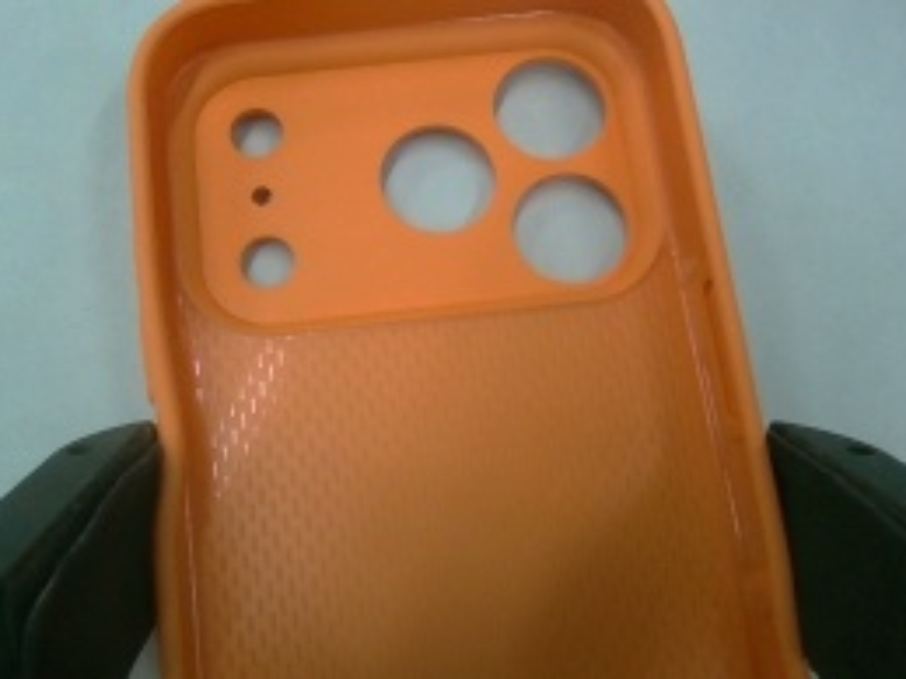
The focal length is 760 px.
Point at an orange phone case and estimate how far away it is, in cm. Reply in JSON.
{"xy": [480, 624], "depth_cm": 8.7}
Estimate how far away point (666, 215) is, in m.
0.09
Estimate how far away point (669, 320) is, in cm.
9.2
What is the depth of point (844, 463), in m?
0.07
